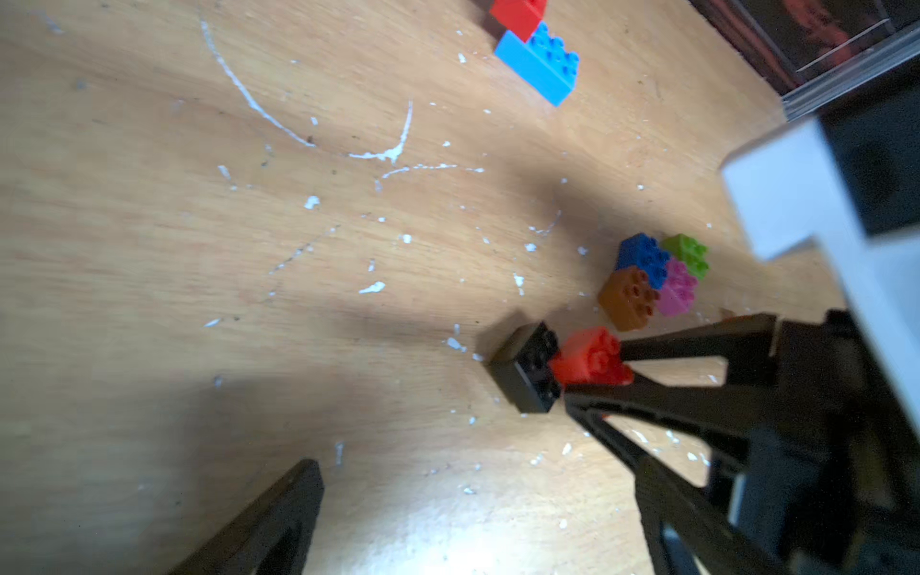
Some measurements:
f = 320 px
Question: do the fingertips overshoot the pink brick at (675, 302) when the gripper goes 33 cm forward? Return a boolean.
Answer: true

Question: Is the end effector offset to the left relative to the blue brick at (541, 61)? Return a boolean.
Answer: true

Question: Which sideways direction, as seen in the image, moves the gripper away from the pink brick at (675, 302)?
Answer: left

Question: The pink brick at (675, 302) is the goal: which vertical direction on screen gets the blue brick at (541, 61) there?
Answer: down

